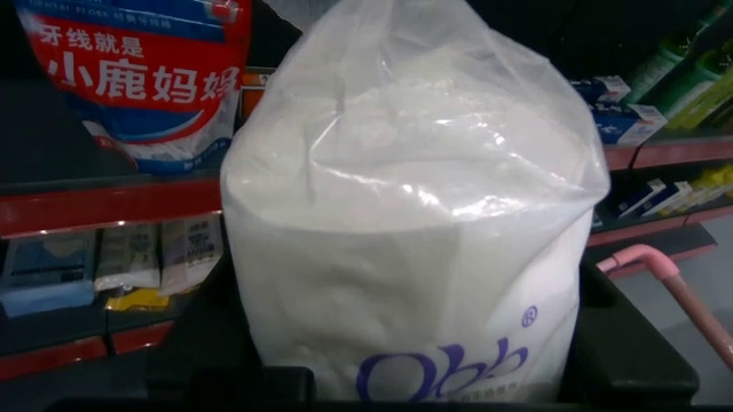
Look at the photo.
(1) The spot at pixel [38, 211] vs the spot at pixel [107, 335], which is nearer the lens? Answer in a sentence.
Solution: Comparing the spot at pixel [38, 211] and the spot at pixel [107, 335], the smaller distance from the camera belongs to the spot at pixel [38, 211].
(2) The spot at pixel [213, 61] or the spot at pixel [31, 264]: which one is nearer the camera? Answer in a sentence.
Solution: In the comparison between the spot at pixel [213, 61] and the spot at pixel [31, 264], the closer to the camera is the spot at pixel [213, 61].
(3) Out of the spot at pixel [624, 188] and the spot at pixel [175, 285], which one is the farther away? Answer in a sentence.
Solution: Comparing how far the spot at pixel [624, 188] and the spot at pixel [175, 285] are from the camera, the farther is the spot at pixel [624, 188].
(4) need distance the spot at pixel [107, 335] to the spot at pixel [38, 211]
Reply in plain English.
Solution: Straight-line distance, the spot at pixel [107, 335] to the spot at pixel [38, 211]: 421 millimeters.
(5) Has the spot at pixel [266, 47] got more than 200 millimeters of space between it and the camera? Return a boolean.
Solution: true
